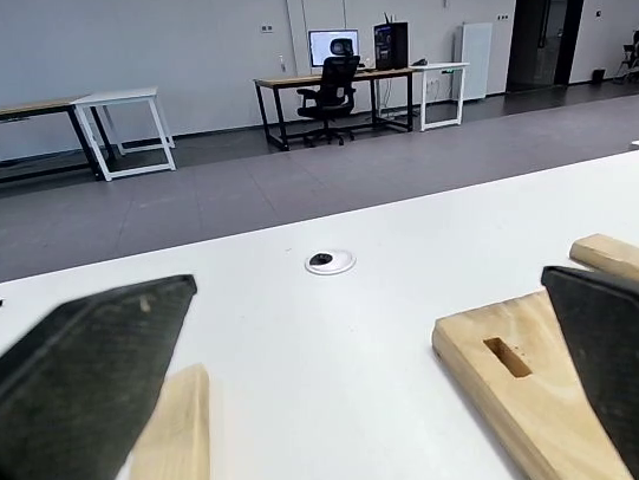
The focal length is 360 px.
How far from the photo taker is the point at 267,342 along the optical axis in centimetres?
32.2

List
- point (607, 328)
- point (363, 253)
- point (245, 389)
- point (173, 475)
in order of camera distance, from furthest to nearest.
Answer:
point (363, 253) → point (245, 389) → point (173, 475) → point (607, 328)

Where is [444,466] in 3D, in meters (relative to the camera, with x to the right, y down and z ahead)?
(0.076, 0.138, 0.205)

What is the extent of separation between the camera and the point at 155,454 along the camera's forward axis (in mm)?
212

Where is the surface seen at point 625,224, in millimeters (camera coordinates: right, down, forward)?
(422, -22, 475)

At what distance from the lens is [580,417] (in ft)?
0.620

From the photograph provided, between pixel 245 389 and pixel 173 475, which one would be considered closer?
pixel 173 475

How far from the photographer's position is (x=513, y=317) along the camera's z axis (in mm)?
269

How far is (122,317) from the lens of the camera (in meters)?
0.068

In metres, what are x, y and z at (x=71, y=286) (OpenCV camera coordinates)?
(-0.296, 0.057, 0.443)

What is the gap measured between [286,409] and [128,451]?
205 millimetres

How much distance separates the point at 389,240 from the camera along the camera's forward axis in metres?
0.483

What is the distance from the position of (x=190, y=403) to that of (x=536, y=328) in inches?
10.05

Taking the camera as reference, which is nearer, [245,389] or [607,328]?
[607,328]

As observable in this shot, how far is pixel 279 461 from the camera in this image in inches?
8.60

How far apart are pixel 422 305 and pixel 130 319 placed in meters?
0.322

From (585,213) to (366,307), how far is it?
39.2 cm

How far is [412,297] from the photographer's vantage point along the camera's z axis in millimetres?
369

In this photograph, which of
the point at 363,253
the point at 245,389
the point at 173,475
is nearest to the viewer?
the point at 173,475

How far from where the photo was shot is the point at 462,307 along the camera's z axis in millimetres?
346

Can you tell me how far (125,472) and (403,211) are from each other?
46.8 centimetres

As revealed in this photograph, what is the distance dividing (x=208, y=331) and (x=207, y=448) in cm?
12.9
